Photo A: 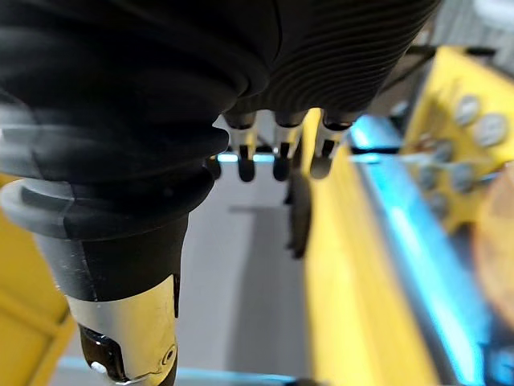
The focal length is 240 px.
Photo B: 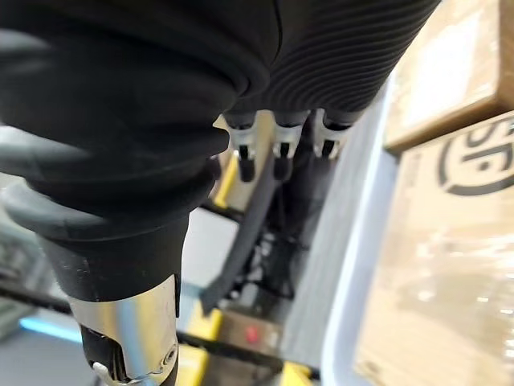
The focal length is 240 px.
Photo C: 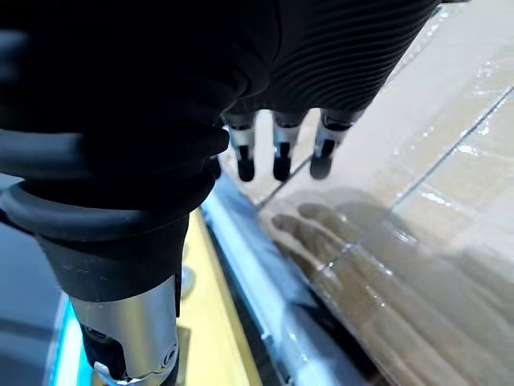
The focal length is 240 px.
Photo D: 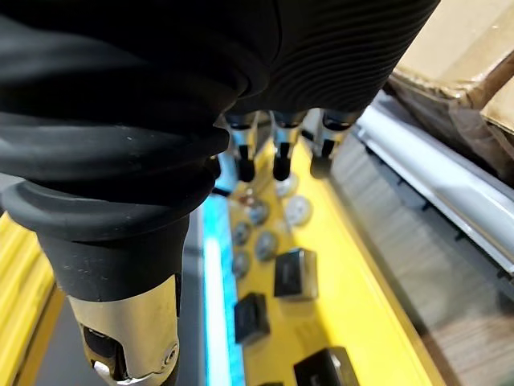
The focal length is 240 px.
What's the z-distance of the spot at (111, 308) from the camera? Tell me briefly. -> The spot at (111, 308) sits about 75 mm away.
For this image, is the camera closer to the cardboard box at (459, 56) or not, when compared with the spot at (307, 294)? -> yes
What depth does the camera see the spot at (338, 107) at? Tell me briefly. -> The depth is 96 mm.
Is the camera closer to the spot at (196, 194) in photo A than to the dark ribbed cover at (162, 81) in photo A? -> no
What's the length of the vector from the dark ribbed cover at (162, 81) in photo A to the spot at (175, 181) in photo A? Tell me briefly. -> approx 28 mm
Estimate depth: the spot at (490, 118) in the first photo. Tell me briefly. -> It's roughly 605 mm from the lens.
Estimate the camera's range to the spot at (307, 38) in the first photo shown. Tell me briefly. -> Depth: 65 mm.
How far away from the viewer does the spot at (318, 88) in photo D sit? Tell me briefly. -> 85 mm or so.
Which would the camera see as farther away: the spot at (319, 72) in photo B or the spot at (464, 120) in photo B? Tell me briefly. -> the spot at (464, 120) in photo B
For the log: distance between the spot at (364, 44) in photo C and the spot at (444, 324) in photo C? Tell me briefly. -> Close to 143 mm.
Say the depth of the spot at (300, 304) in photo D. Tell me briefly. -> Close to 556 mm.
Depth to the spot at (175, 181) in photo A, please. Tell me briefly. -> It's 71 mm away.
